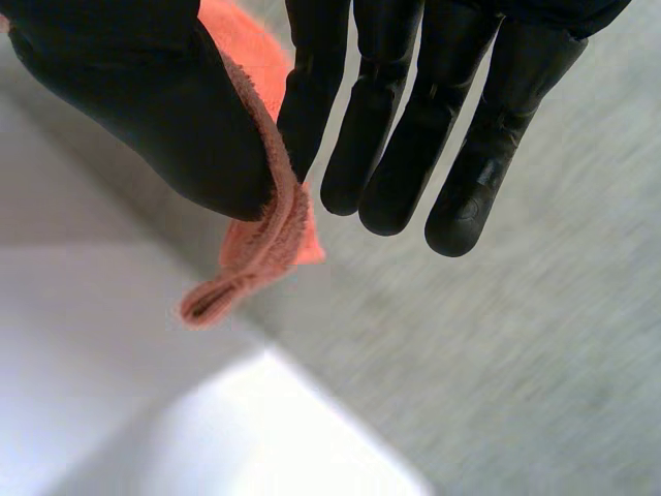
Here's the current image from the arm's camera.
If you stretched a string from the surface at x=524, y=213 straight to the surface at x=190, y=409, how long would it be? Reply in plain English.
That's roughly 0.481 meters.

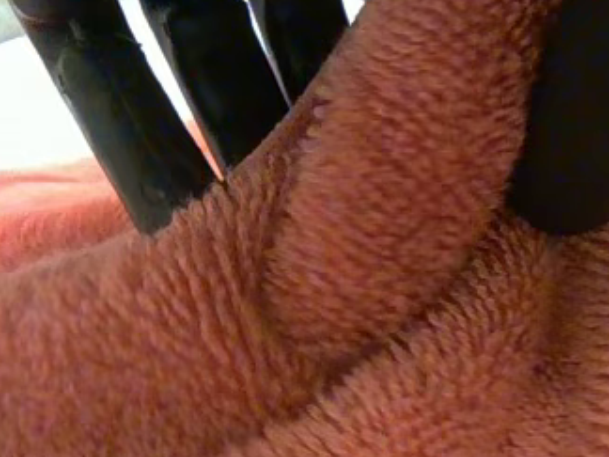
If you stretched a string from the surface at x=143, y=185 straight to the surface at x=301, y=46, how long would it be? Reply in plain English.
That's roughly 0.043 meters.

